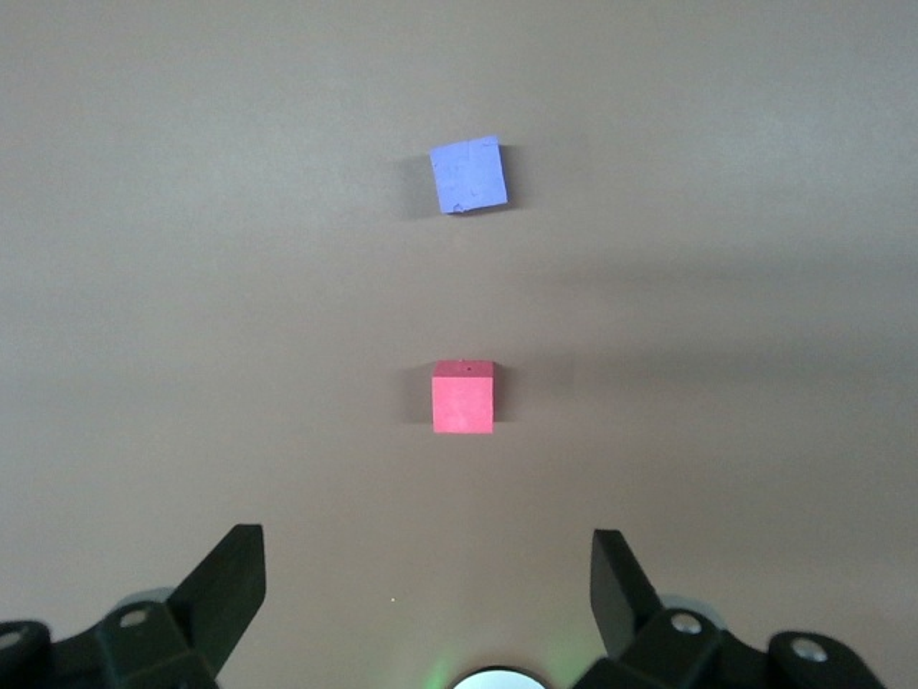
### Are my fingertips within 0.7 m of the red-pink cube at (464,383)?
Yes.

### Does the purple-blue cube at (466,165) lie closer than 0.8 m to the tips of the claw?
Yes.

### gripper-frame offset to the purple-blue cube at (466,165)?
Right by 0.013 m, up by 0.198 m, forward by 0.353 m.

